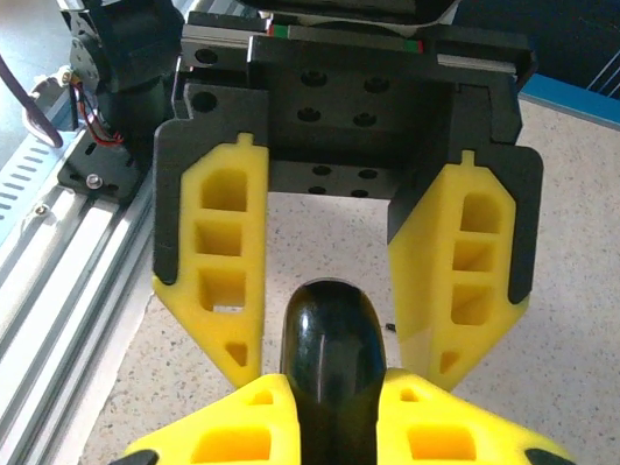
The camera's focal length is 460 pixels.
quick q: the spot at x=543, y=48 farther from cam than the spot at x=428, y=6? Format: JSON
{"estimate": true}
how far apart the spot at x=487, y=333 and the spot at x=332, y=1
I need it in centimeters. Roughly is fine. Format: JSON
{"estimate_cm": 9}
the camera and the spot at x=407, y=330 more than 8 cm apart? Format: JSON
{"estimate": true}
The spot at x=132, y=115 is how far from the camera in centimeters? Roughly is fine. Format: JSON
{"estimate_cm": 43}
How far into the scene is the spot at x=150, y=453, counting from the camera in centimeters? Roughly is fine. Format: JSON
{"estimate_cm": 6}
